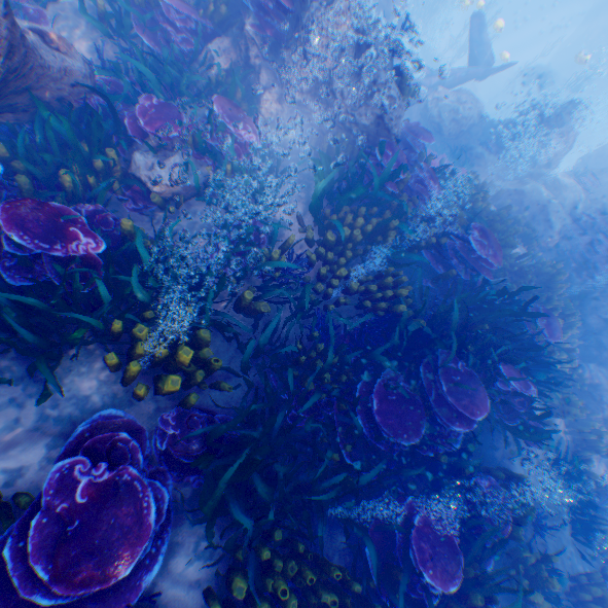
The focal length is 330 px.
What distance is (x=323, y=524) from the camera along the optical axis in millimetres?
4093

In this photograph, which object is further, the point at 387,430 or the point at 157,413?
the point at 387,430

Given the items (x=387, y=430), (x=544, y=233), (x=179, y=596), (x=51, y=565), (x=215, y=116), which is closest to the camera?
(x=51, y=565)

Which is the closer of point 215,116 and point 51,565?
point 51,565

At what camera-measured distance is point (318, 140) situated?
6872 millimetres

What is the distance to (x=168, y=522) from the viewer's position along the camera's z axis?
3522 mm

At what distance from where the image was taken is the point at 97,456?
10.4 ft

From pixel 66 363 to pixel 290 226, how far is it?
4000mm

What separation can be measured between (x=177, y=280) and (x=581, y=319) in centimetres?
1346

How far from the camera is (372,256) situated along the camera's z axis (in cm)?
627

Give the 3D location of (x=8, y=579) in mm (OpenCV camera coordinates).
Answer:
(-2483, 2322, 2660)

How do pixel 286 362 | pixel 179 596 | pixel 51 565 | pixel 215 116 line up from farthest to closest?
pixel 215 116
pixel 286 362
pixel 179 596
pixel 51 565

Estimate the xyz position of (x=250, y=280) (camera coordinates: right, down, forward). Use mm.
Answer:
(-902, -387, 5538)

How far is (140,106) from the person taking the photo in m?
5.36

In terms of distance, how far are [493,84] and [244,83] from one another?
148 ft

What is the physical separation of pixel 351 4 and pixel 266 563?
828 cm

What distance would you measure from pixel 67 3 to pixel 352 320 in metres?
8.16

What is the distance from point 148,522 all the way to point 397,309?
4276 mm

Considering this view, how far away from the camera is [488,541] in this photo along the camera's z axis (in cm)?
534

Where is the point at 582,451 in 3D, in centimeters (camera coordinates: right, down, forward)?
(781, 414, 921)

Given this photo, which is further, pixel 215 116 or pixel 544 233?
pixel 544 233

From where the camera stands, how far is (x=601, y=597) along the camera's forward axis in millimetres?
6382

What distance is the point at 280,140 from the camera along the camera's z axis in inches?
262
